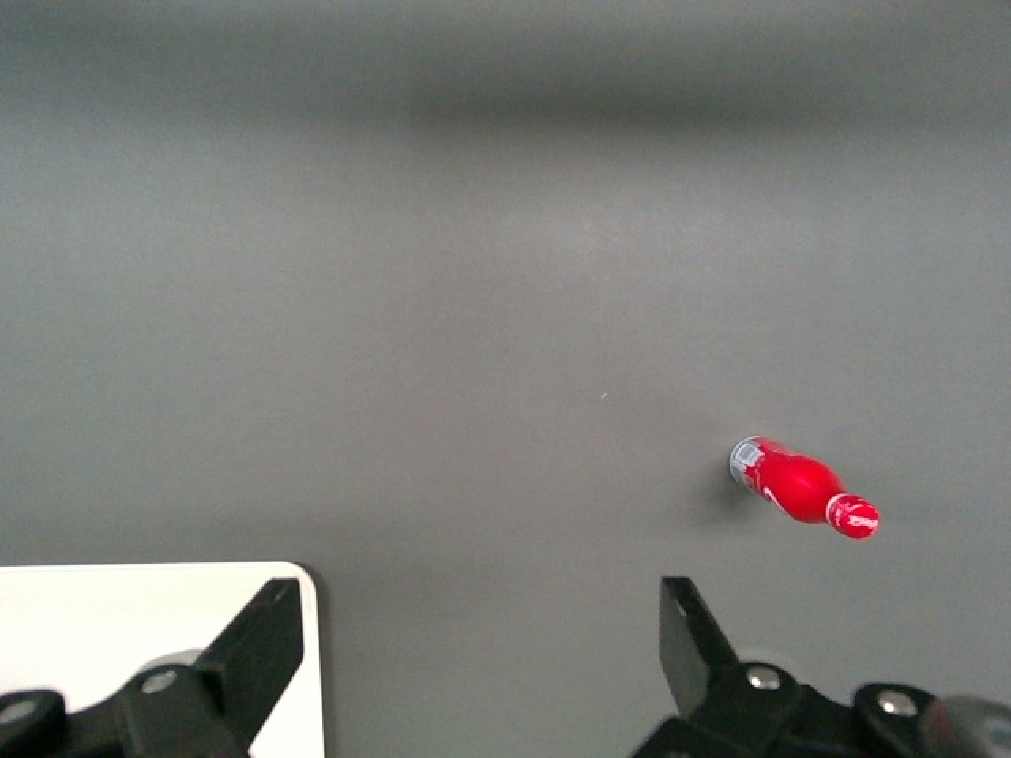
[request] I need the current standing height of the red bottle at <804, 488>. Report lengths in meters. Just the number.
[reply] 0.189
